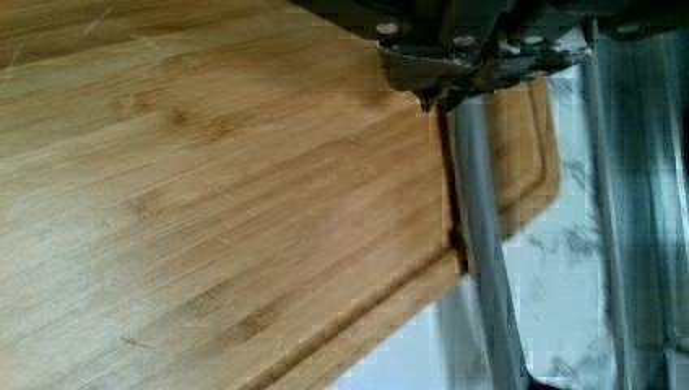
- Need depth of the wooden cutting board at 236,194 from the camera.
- approx. 171 millimetres
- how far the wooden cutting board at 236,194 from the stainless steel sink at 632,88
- approx. 301 millimetres
